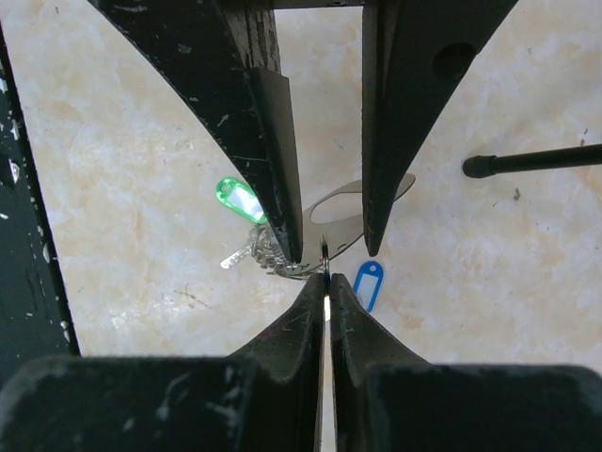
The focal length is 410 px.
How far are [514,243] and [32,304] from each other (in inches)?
15.86

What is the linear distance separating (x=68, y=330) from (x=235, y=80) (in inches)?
13.23

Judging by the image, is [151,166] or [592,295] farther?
[592,295]

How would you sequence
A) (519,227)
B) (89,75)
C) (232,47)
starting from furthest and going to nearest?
(519,227)
(89,75)
(232,47)

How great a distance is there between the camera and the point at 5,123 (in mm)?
316

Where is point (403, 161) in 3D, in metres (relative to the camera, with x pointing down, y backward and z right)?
(-0.015, -0.095, 0.024)

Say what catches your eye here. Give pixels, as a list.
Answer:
- keyring (340,237)

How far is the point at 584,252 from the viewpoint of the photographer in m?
0.350

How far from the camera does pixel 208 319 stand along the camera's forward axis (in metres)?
0.346

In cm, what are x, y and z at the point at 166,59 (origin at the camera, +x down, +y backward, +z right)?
(-2.9, -7.3, -2.3)

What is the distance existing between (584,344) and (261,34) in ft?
1.387

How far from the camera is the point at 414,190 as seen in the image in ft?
1.099

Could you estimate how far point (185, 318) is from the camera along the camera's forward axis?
1.132 ft

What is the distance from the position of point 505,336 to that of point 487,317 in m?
0.027

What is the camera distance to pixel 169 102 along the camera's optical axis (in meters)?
0.319

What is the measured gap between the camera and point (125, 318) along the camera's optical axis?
1.125 feet

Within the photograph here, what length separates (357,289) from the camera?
1.129ft

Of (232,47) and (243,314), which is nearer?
(232,47)
